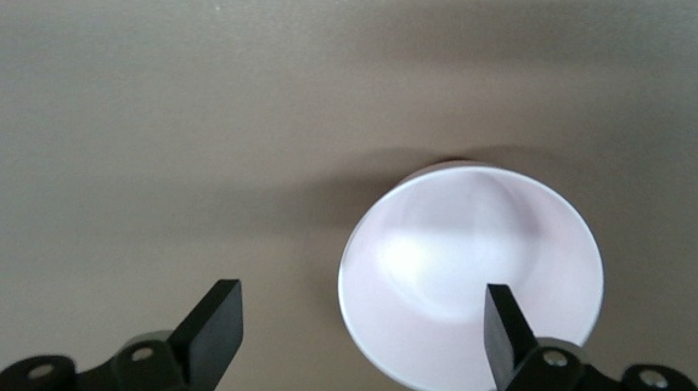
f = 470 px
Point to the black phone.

not in frame

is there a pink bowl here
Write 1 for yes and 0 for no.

1

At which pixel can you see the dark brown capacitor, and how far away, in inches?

can't see any dark brown capacitor

